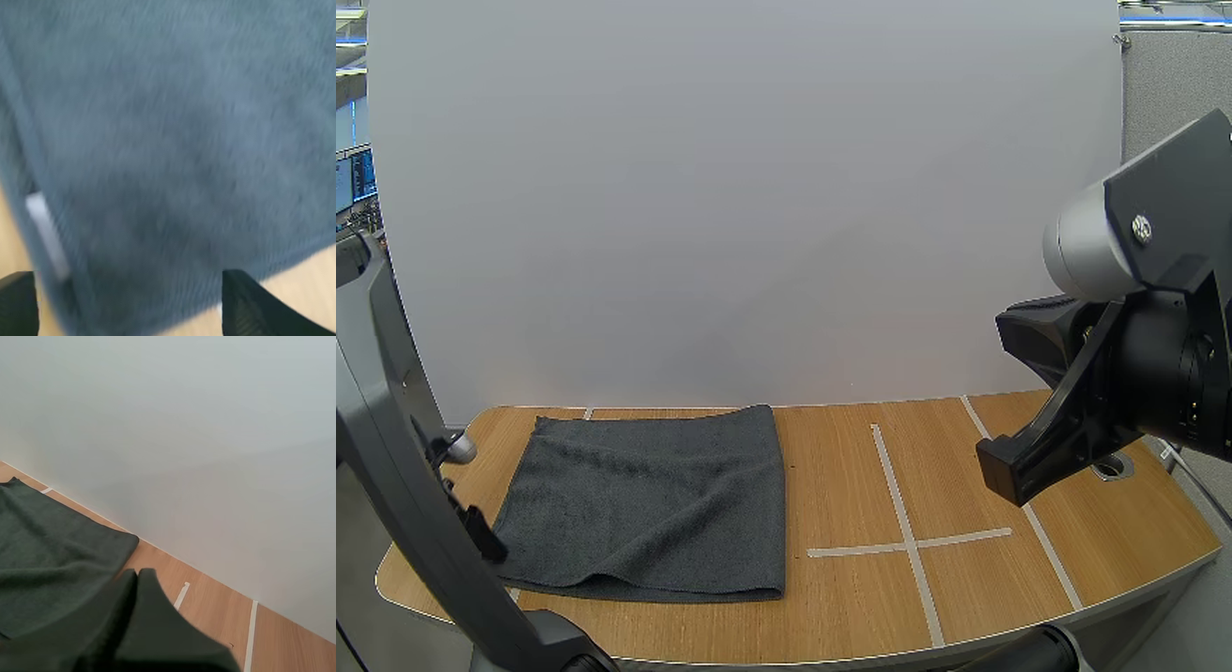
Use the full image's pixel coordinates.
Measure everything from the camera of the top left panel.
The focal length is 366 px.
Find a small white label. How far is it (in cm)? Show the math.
Position in the image: (46, 236)
Opposite edges: (31, 193), (64, 278)
Apparent size = sqrt((64 - 31)^2 + (278 - 193)^2) = 91 px
True size: about 3.3 cm
Depth = focal length * true size / apparent size = 366 * 3.3 / 91 = 13.3 cm
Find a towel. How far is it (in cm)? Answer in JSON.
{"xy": [218, 112], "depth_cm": 15.8}
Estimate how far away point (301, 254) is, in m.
0.17
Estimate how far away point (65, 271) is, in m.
0.13
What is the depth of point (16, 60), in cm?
13.3
